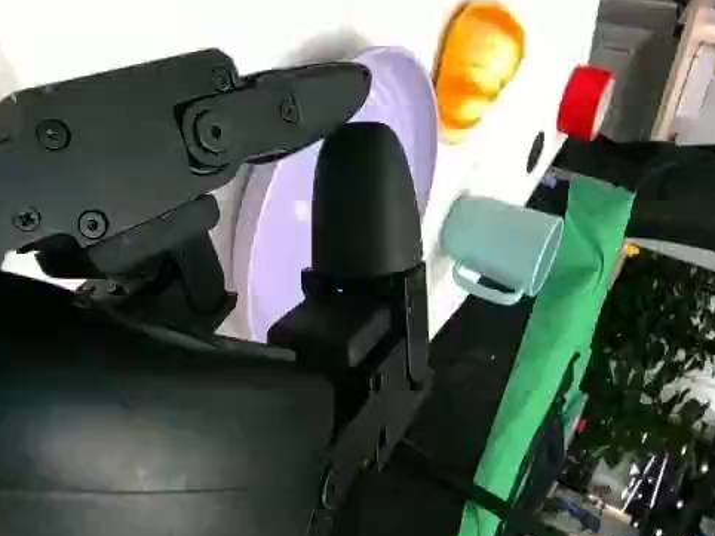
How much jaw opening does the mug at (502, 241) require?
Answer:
About 107 millimeters across.
